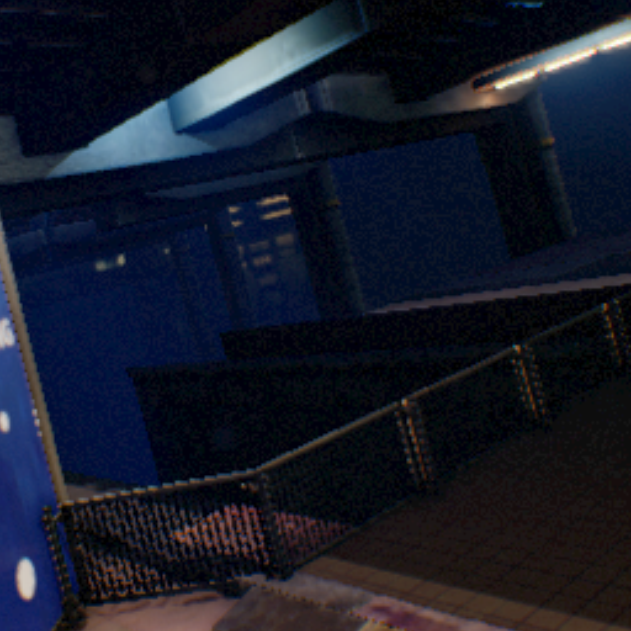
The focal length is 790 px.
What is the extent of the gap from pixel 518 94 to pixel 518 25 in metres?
10.8

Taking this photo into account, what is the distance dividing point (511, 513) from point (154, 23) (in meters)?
11.8

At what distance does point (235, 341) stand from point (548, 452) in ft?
49.9

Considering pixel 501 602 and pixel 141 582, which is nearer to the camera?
pixel 501 602

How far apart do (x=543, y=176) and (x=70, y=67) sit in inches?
1098

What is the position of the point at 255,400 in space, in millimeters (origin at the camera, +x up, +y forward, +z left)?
(-2512, 24746, 2023)

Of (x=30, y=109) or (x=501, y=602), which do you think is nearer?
(x=501, y=602)

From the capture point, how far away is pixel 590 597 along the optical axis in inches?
285

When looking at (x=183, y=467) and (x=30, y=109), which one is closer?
(x=30, y=109)

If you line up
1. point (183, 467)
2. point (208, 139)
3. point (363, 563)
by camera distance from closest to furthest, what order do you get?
point (363, 563), point (208, 139), point (183, 467)

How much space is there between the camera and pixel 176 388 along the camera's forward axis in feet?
91.3

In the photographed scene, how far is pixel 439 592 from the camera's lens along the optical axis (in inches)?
306

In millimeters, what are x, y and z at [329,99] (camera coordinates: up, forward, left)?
(8368, 30071, -386)

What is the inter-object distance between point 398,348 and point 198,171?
11.0 m

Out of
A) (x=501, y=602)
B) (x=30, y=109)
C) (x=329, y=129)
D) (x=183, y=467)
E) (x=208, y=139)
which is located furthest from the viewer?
(x=329, y=129)

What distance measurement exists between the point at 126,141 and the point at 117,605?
17349mm

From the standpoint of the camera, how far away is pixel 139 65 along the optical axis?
16.4m

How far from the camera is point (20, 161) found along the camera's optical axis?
2131 centimetres

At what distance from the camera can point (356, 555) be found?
8923 millimetres

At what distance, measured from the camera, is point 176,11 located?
49.5 ft

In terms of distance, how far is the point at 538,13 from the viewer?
2761cm

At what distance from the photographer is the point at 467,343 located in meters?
18.9

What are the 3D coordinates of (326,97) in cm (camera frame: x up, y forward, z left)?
(845, 3000, -29)
